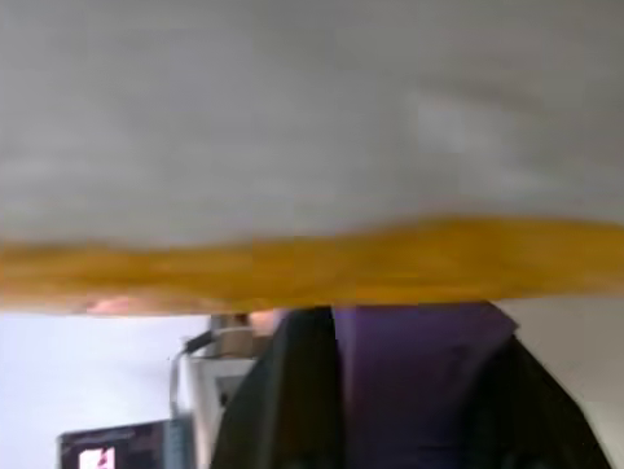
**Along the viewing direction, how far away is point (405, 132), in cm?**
5.9

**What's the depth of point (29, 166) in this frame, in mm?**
67

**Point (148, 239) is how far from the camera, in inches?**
2.9

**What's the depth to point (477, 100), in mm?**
57

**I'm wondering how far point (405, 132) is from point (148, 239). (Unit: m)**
0.039

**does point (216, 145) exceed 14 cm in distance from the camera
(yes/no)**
No

